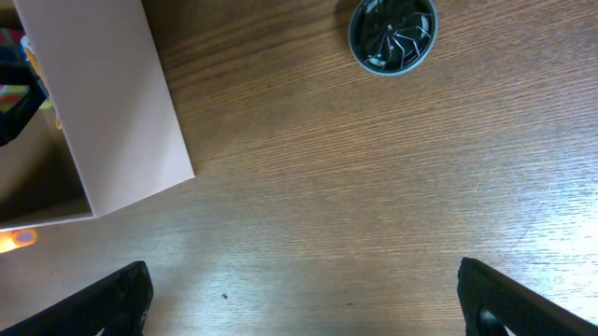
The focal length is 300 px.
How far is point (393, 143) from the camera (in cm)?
22.4
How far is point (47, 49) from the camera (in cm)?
17.0
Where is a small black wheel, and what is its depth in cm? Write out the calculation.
Location: (393, 27)
Edges: (349, 37), (434, 37)
Apparent size = 434 − 349 = 85 px
Physical size ≈ 5.1 cm
Depth = focal length × physical size ÷ apparent size = 300 × 5.1 ÷ 85 = 18.0 cm
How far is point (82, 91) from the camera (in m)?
0.19
